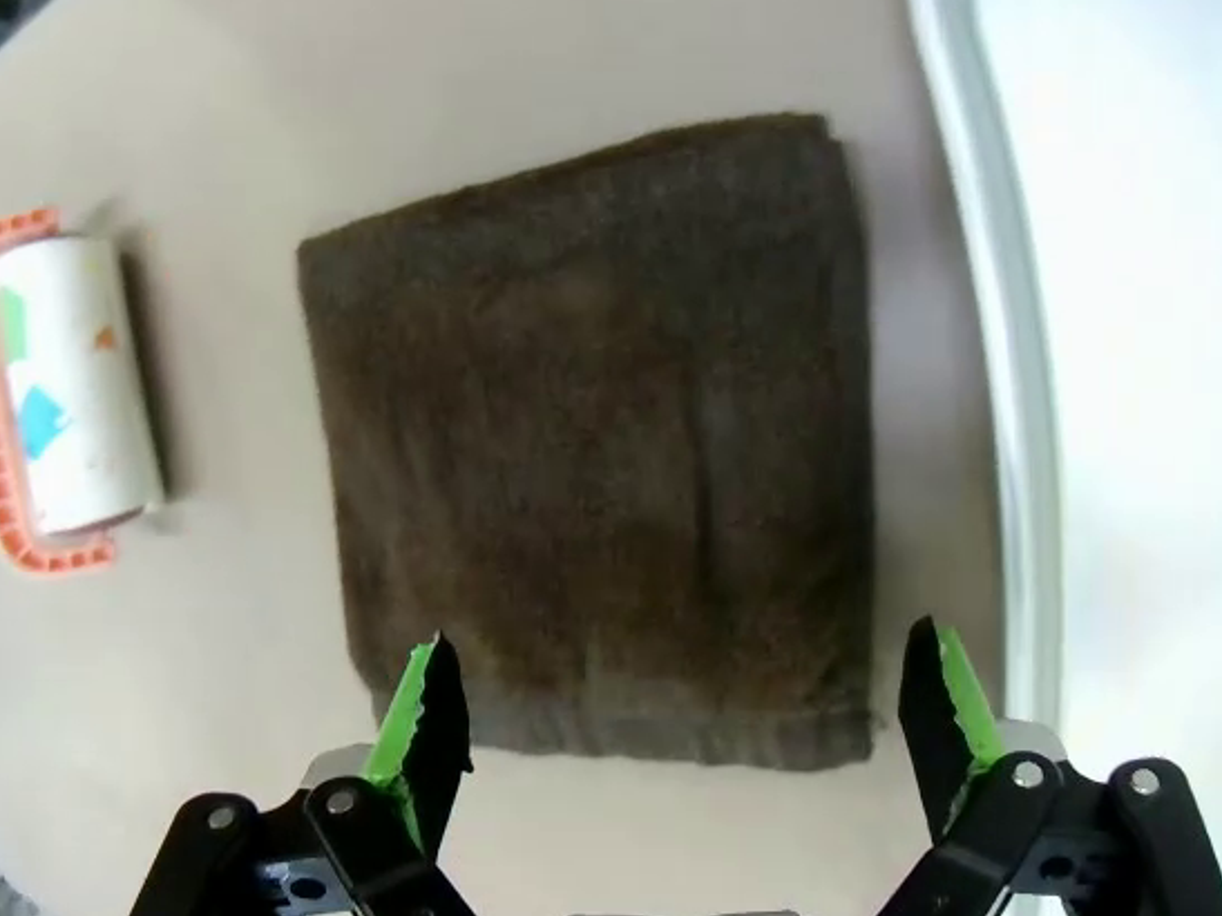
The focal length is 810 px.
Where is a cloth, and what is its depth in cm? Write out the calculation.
Pixel: (602, 436)
Edges: (568, 161), (649, 757)
Size in pixels = √((649 - 568)² + (757 - 161)²) = 601 px
Real size ≈ 16.2 cm
Depth = focal length × real size / size in pixels = 810 × 16.2 / 601 = 21.8 cm
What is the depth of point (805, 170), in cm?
17.2
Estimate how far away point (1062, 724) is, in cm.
16.6
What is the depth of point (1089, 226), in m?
0.151
